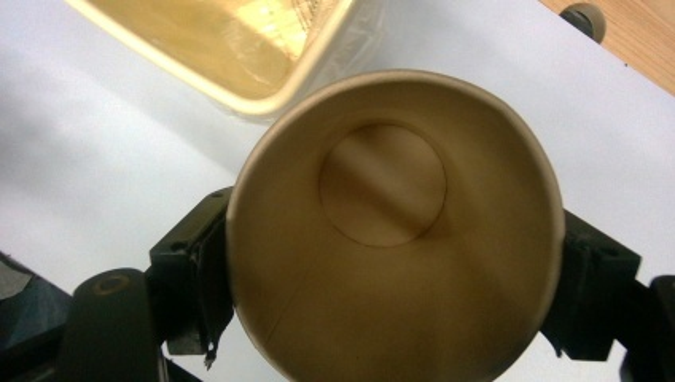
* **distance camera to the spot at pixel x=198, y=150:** 34.1 cm
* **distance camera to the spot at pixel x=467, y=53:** 32.3 cm
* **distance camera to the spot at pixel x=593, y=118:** 32.6 cm
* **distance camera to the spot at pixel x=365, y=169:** 15.9 cm
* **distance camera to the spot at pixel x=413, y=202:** 15.9 cm
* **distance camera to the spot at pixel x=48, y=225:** 35.4 cm
